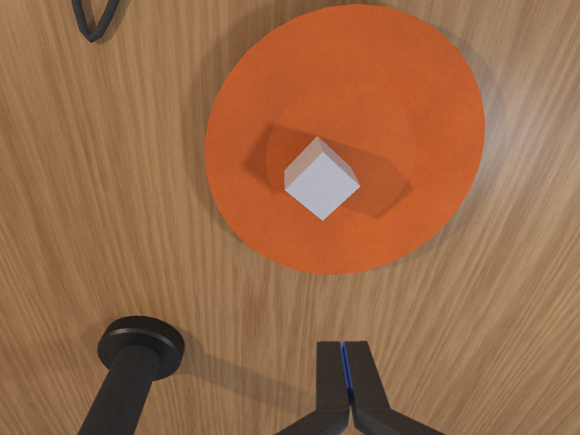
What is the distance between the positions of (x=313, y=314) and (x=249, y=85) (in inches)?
9.63

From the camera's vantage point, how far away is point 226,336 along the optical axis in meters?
0.369

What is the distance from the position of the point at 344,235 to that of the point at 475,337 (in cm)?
22.8

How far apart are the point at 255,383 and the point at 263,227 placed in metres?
0.246

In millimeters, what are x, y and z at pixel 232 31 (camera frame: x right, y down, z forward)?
(-39, -126, 217)

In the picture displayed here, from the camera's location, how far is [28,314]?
344 mm

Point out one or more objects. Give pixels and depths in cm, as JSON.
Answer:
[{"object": "block", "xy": [320, 179], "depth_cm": 22.7}, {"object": "plate", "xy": [366, 116], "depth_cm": 24.4}]

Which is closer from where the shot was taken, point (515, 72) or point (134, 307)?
point (515, 72)

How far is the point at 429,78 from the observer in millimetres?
224

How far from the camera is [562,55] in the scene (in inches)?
9.07

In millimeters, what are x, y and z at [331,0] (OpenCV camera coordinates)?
(27, -142, 210)

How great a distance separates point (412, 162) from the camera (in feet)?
0.865

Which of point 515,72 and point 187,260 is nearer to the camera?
point 515,72

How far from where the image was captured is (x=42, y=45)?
21.9cm

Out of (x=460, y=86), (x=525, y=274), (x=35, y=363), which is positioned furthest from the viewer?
(x=35, y=363)

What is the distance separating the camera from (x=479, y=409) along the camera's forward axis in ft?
1.505

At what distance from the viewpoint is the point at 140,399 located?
30.8 centimetres

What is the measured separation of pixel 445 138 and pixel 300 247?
0.148 m
